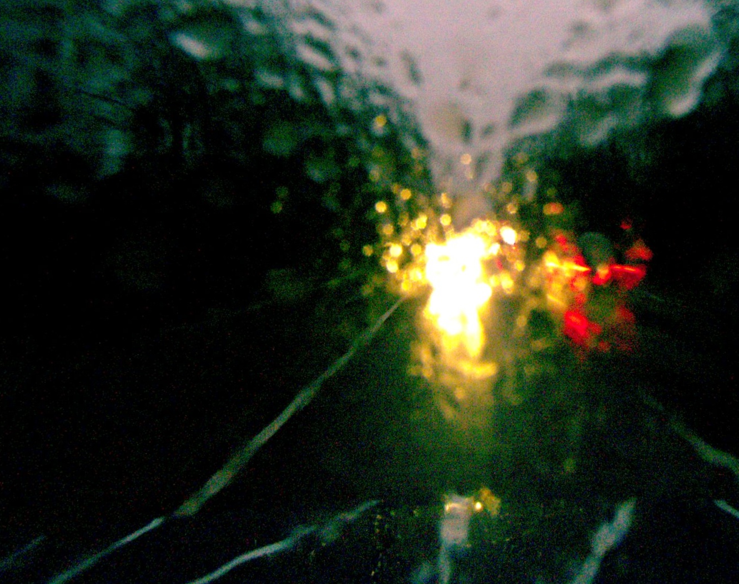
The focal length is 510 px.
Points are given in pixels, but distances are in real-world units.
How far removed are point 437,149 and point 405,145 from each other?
70.3ft

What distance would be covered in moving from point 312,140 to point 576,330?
34.9 m

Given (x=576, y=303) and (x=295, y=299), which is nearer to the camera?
(x=576, y=303)

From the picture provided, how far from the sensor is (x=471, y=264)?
3232cm

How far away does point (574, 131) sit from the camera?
60.7 metres

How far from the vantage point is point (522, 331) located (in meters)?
8.90

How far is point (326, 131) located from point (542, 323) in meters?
27.4

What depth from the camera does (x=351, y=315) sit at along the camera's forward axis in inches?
491

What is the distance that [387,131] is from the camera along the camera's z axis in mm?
64927

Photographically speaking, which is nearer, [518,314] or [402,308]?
[518,314]

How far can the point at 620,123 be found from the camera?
59791mm

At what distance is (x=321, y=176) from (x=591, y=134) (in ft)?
115

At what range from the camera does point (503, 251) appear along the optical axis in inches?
1640

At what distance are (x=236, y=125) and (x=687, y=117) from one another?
29.3 meters

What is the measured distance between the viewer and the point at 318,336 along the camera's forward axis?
31.8ft

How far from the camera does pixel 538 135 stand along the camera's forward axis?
71.5 metres

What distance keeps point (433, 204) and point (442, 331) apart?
222 feet

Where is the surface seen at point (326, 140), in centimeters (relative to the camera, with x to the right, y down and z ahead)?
(-344, -1223, 4120)

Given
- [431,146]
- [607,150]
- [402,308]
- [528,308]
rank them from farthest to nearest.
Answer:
[431,146], [607,150], [402,308], [528,308]

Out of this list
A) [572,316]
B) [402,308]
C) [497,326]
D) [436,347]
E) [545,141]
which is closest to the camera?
[436,347]

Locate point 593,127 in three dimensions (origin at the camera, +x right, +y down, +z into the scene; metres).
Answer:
(28.65, -21.08, 59.95)

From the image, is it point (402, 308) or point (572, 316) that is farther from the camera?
point (402, 308)

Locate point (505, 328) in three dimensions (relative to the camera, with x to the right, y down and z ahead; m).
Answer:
(2.57, 0.71, 9.39)
